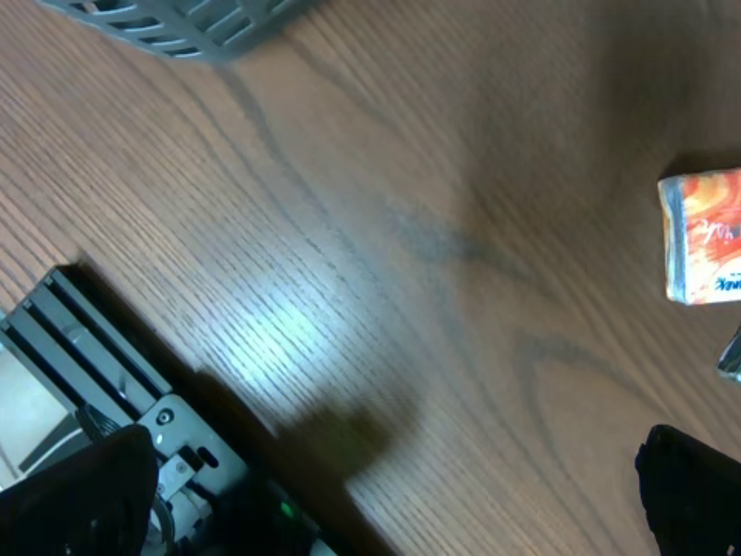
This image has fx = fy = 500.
**Along the gripper's pointing direction, would the orange box near (717, 203) lie beyond a 3 inches advance?
1. Yes
2. No**
1

**Say whether the arm needs to shift left or right to align with the orange box near (717, 203).
1. right
2. left**
1

